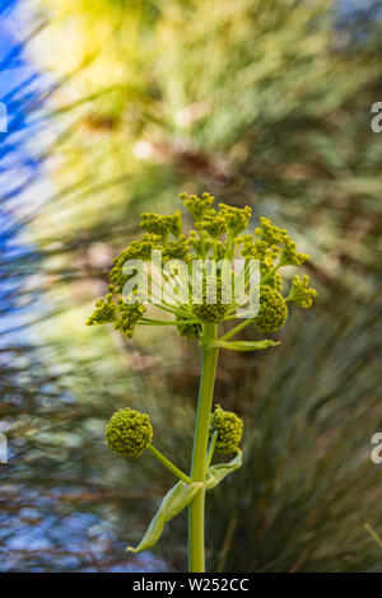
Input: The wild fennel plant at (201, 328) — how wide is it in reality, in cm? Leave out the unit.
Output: 10.6
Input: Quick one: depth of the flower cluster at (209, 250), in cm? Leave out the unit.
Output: 57.0
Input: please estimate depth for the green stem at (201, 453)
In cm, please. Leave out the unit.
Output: 54.6
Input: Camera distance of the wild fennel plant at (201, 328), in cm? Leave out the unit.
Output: 58.0
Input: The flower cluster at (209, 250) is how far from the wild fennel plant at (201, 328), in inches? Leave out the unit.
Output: 1.9
